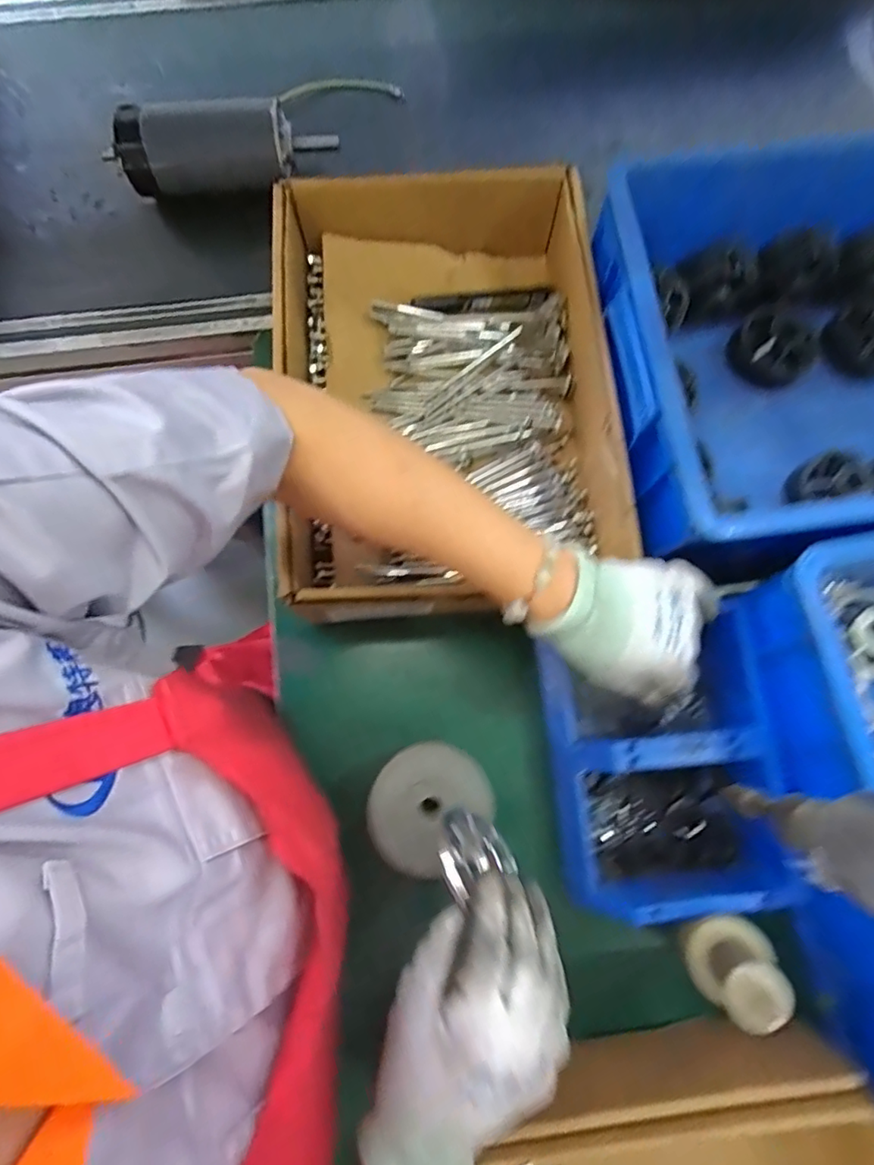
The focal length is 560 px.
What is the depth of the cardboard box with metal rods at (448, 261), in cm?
47.9
